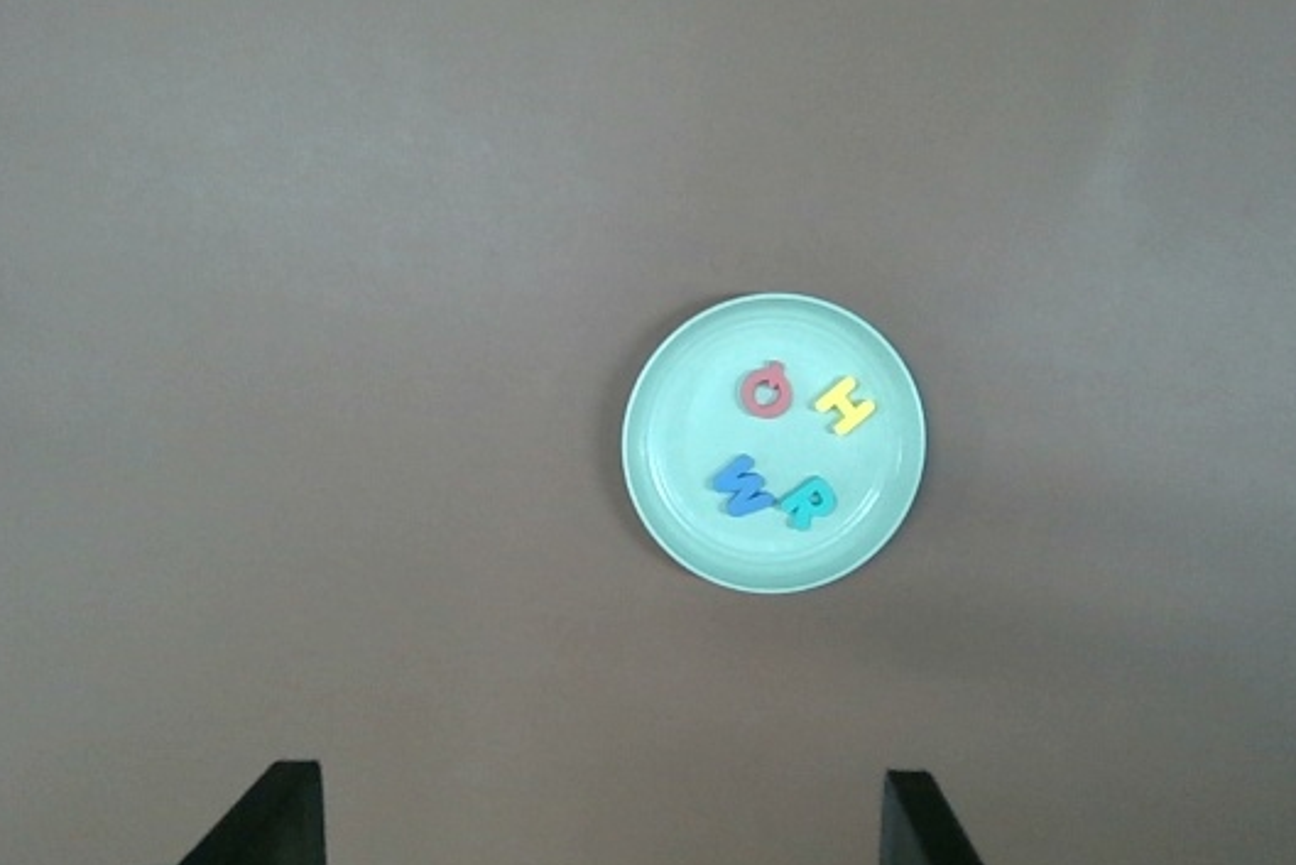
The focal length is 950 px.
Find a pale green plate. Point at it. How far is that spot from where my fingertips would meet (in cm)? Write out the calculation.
Where the fingertips would meet: at (604, 818), depth ~ 16.4 cm
Pale green plate: at (687, 417), depth ~ 64.3 cm
Forward = object depth - fingertip depth = 64.3 - 16.4 = 47.9 cm
Right of the fingertips ~ 2.6 cm
Down from the fingertips ~ -9.0 cm
Total distance = sqrt(forward**2 + right**2 + down**2) = sqrt(47.9**2 + 2.6**2 + (-9.0)**2) = 48.8 cm
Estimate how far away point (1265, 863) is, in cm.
69.9
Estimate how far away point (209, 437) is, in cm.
64.9
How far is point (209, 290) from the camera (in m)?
0.634
